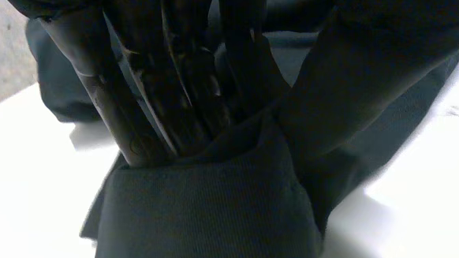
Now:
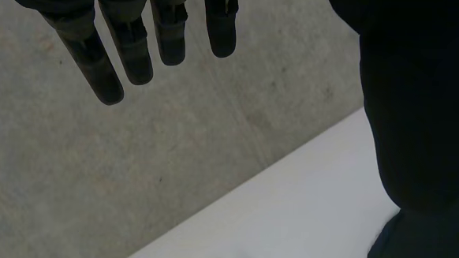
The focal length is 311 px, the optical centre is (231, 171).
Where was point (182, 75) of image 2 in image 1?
out of view
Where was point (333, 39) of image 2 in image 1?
out of view
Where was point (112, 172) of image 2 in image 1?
out of view
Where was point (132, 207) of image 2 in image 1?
out of view
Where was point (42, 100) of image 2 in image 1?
out of view
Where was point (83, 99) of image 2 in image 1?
out of view
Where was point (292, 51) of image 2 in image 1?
out of view
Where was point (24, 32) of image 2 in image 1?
out of view
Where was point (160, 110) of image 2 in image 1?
out of view
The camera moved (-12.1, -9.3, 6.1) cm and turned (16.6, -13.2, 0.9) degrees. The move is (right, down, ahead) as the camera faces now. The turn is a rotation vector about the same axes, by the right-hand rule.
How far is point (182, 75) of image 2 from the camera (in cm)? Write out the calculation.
Match in image 1: out of view, so can't triangulate
Depth ≈ 60.7 cm
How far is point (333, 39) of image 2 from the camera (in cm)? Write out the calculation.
Match in image 1: out of view, so can't triangulate
Depth ≈ 69.2 cm
